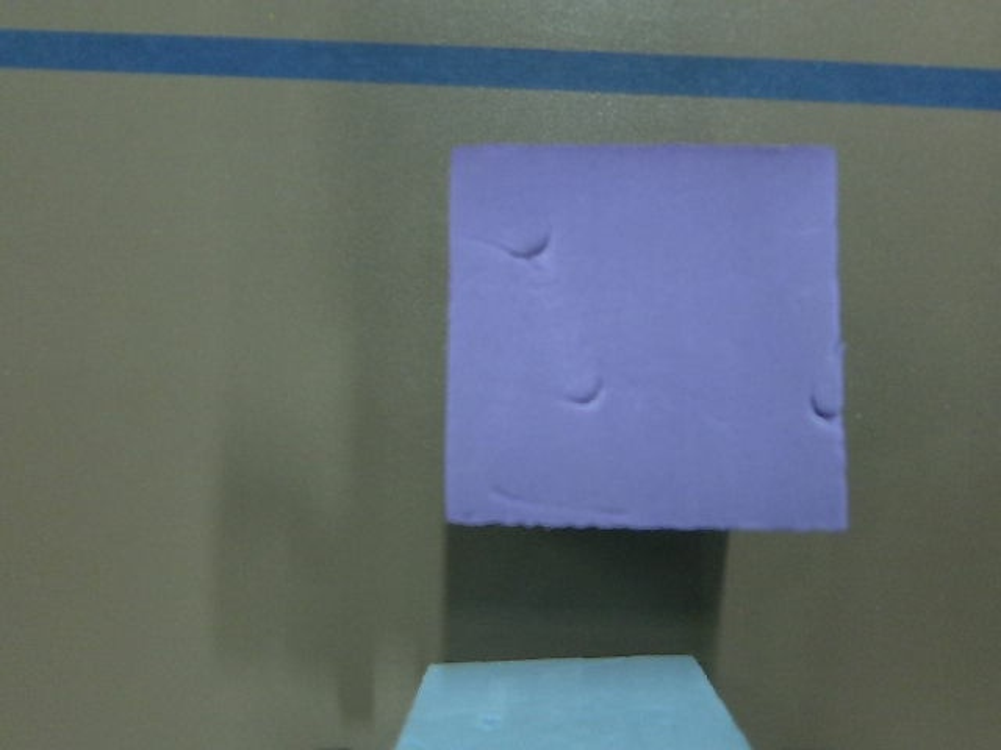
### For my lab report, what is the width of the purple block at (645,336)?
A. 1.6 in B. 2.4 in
B

